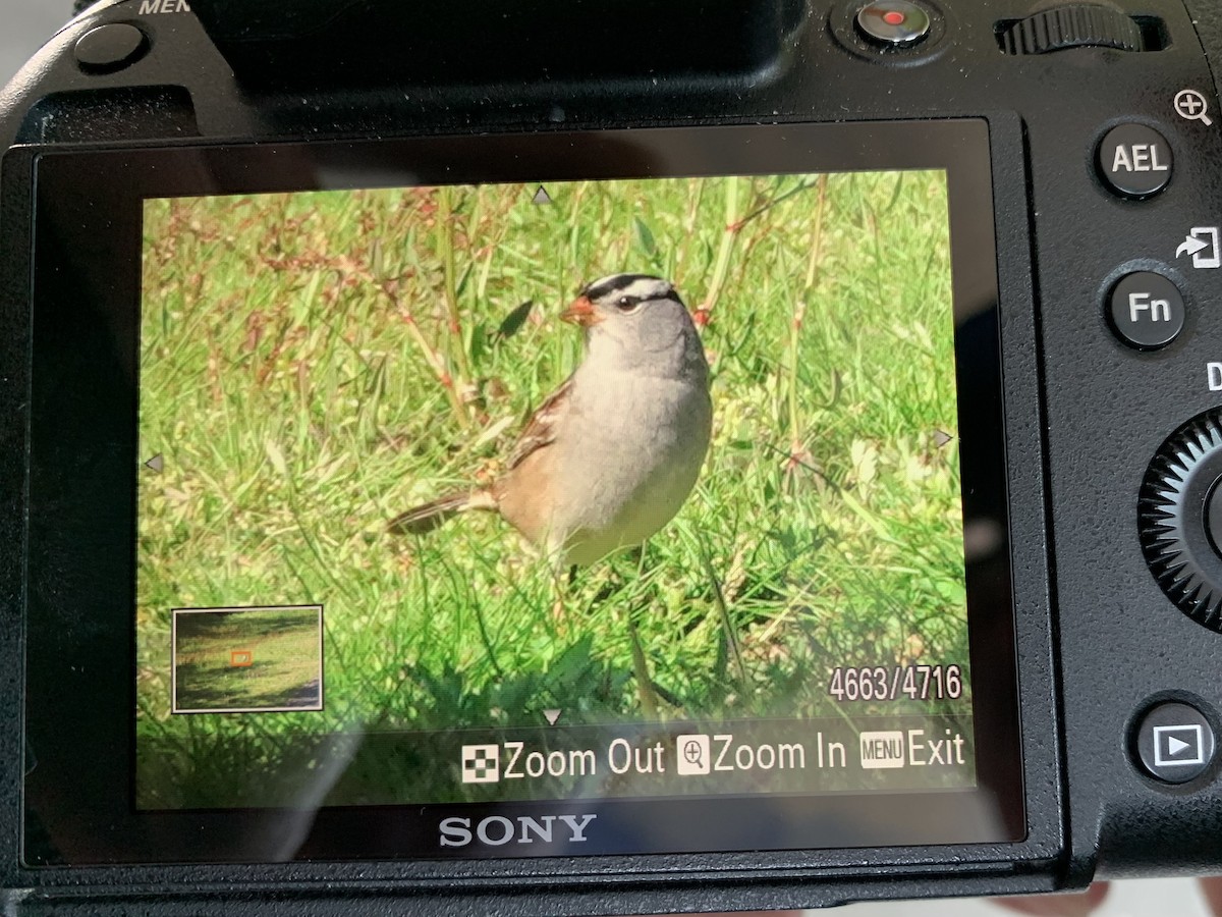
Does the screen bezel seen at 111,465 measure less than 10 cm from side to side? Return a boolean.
true
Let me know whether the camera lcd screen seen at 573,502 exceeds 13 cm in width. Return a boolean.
false
